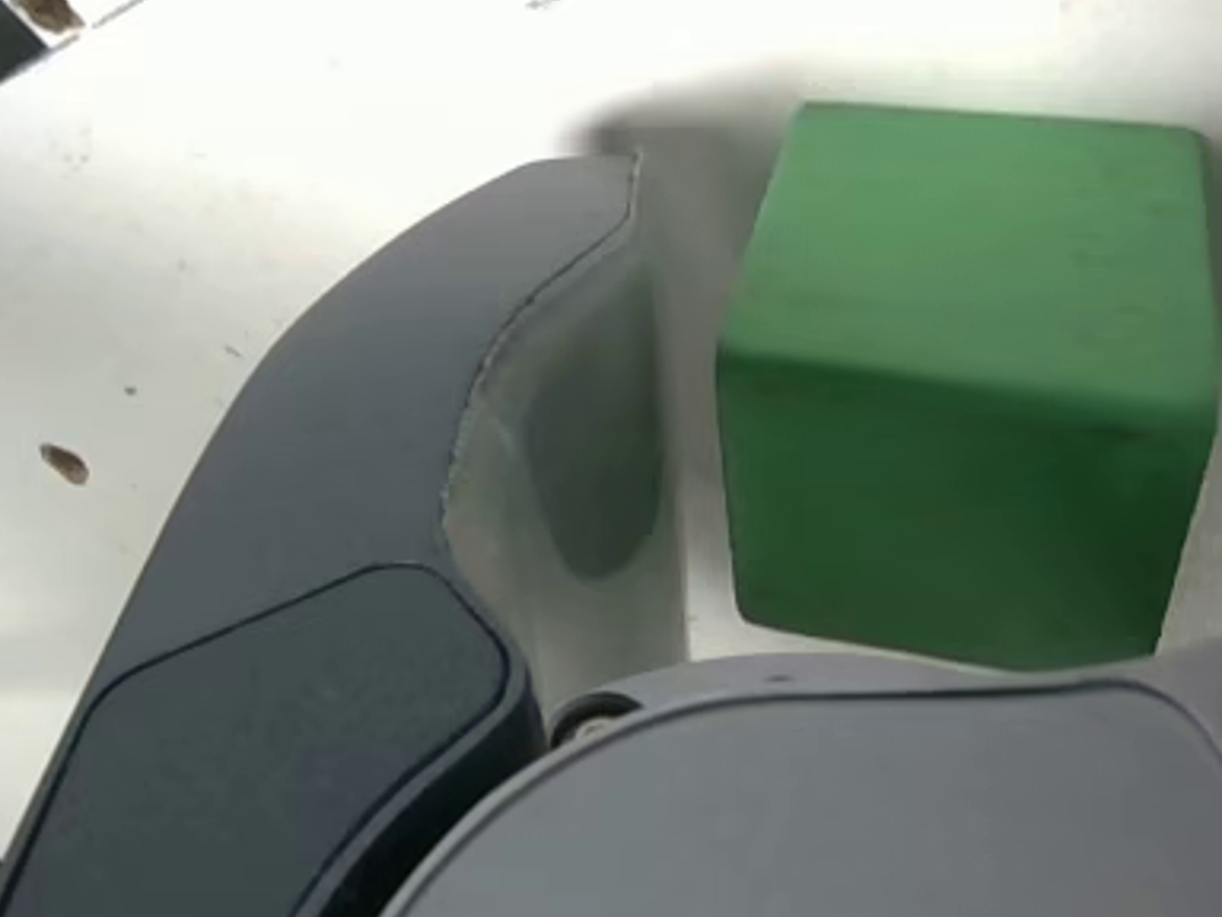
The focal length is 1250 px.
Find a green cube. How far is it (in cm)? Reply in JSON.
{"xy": [975, 358], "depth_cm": 10.2}
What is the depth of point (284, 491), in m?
0.083
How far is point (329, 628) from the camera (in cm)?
7.3
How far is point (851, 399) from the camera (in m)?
0.104
